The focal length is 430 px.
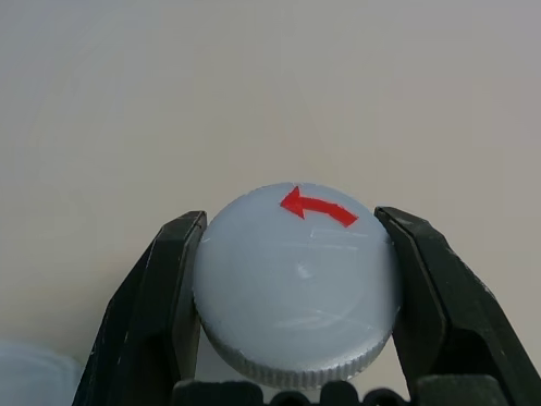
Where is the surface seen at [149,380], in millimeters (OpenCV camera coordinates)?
(-22, 32, 77)

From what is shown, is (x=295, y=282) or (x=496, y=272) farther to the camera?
(x=496, y=272)

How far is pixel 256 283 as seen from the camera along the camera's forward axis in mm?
95

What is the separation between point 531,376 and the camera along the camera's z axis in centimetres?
7.0

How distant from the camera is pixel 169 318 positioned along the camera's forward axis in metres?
0.080

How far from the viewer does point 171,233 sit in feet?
0.337

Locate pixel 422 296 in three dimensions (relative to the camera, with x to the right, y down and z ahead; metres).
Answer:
(0.031, 0.019, 0.090)

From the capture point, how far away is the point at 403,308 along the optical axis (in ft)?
0.330

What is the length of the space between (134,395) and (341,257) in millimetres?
53

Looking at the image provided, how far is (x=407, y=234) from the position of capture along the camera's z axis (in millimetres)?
102

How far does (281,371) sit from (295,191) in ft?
0.149

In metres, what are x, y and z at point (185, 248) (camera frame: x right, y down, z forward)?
(-0.019, 0.010, 0.097)

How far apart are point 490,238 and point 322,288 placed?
0.434 feet

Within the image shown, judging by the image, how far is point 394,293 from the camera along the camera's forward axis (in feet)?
0.326

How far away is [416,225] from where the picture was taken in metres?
0.106

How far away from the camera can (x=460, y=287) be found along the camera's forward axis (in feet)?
0.282

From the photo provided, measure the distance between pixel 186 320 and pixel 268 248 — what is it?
2.4 centimetres

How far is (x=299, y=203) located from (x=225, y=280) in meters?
0.028
